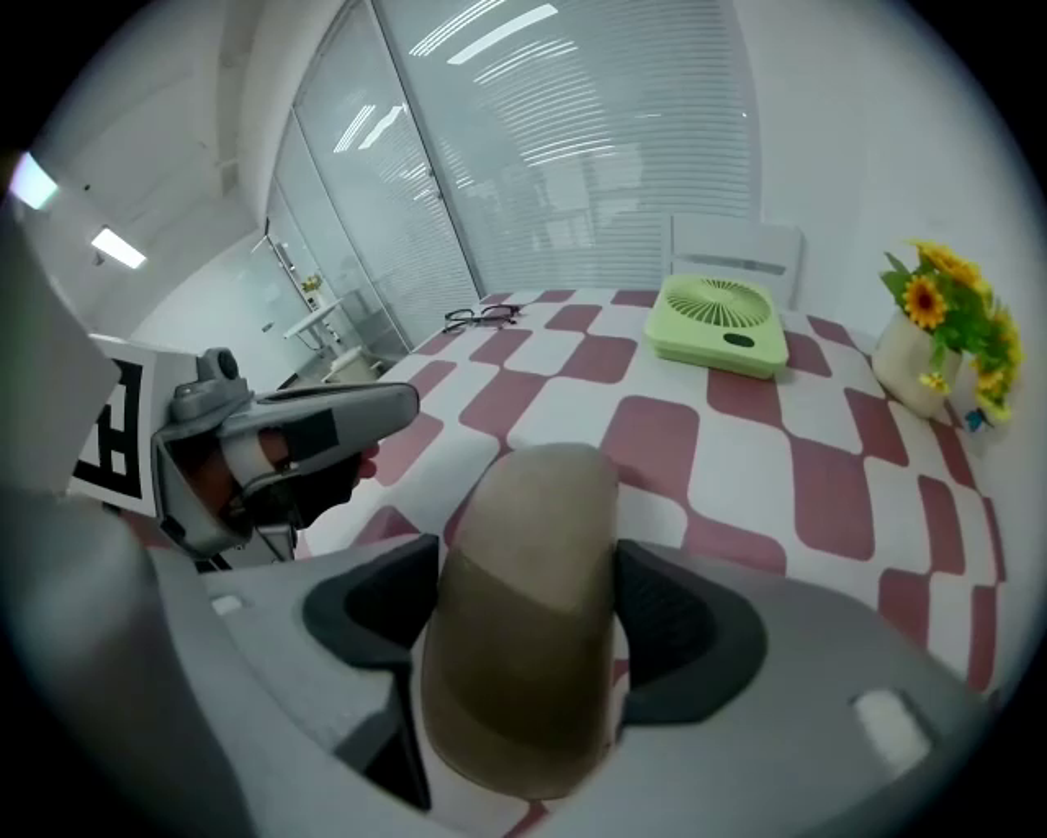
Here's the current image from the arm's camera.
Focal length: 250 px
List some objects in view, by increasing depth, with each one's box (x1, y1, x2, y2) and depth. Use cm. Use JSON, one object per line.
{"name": "green fan", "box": [645, 275, 789, 378], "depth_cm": 19.8}
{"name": "black eyeglasses", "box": [442, 304, 522, 334], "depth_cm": 38.5}
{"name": "white chair", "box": [322, 347, 378, 385], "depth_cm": 170.9}

